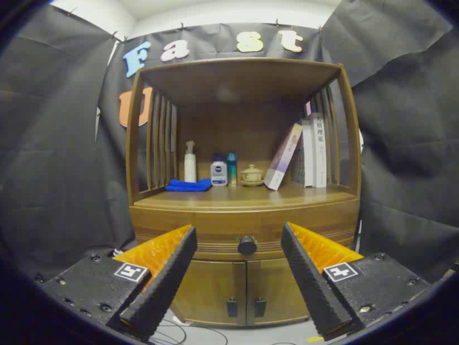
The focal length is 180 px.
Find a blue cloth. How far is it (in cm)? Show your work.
Position in the image: (177, 185)
Endpoints: (166, 186), (211, 184)
Size in the image = √((211 - 166)² + (186 - 184)²) = 45 px
Physical size ≈ 14.5 cm
Depth = focal length · physical size / size in the image = 180 · 14.5 / 45 = 58.0 cm
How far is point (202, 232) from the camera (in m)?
0.34
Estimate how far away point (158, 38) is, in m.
1.13
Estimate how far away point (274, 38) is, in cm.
117.9
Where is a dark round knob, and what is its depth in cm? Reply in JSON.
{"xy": [247, 243], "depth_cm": 30.5}
